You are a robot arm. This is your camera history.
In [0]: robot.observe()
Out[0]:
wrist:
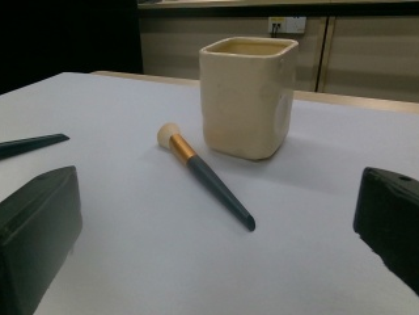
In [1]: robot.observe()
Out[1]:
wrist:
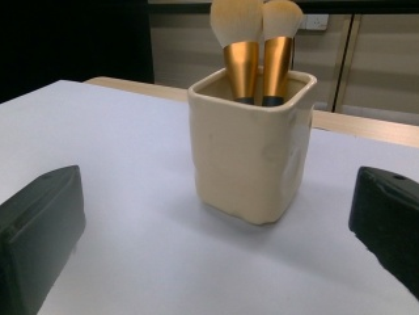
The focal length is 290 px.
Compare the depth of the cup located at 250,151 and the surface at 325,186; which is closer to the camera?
The cup located at 250,151
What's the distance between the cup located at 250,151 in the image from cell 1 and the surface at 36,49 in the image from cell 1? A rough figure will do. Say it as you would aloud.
One hundred twenty-five centimetres
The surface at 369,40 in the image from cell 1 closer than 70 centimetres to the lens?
No
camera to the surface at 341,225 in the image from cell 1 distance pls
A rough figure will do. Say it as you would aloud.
Twenty-four centimetres
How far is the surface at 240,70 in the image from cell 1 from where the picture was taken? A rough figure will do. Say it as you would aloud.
Twenty-three centimetres
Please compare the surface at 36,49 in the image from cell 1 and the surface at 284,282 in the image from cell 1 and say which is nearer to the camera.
The surface at 284,282 in the image from cell 1
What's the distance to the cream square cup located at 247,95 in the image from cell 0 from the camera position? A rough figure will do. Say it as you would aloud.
Twenty-six centimetres
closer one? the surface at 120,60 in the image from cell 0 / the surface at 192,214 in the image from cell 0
The surface at 192,214 in the image from cell 0
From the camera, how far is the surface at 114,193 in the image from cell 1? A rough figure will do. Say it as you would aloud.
Twenty-eight centimetres
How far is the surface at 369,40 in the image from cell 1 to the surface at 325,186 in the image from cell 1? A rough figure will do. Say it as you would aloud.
One hundred twenty-one centimetres
